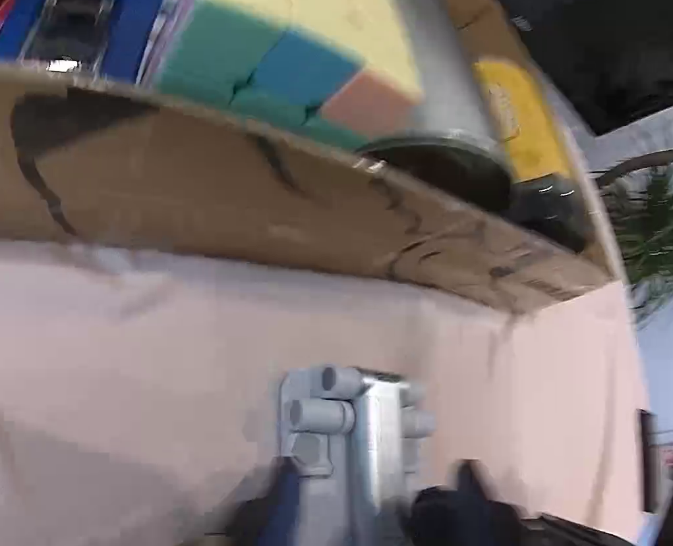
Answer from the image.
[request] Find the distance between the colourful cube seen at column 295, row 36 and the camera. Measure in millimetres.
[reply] 70 millimetres or so.
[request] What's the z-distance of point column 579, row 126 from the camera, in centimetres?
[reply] That's 105.3 centimetres.
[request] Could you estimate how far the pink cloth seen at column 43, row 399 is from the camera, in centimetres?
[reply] That's 7.6 centimetres.
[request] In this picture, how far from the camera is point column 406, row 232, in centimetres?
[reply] Around 12.2 centimetres.
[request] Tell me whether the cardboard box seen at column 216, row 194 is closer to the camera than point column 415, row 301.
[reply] Yes.
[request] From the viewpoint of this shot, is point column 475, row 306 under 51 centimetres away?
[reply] Yes.
